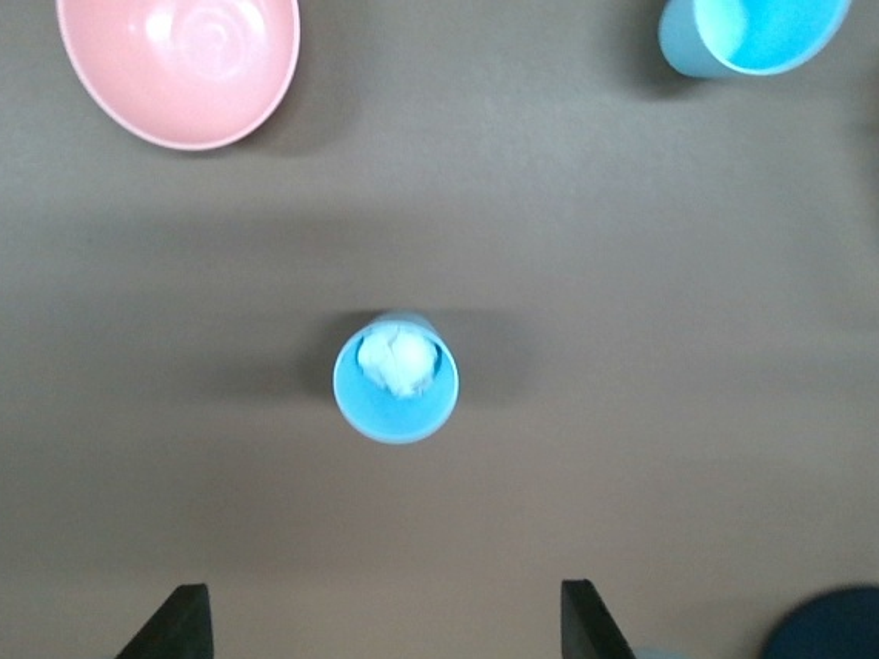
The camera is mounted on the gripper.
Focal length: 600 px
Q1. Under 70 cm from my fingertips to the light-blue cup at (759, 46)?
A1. Yes.

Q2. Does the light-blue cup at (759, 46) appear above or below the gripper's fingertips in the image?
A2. Above.

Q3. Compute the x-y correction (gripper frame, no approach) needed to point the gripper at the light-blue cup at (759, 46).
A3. 21.1 cm to the right and 23.0 cm up.

